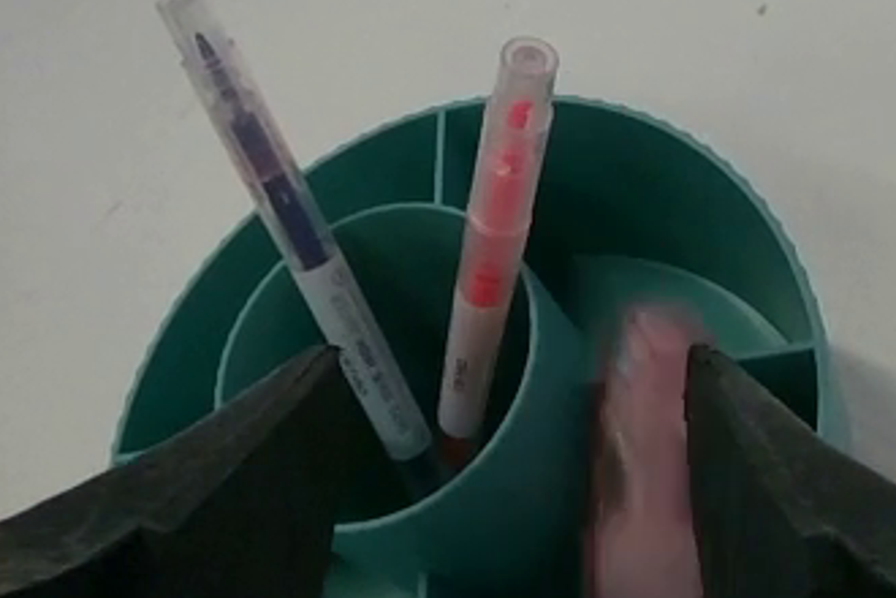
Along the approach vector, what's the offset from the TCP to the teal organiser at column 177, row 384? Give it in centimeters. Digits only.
4.6
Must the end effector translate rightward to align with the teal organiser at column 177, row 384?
No
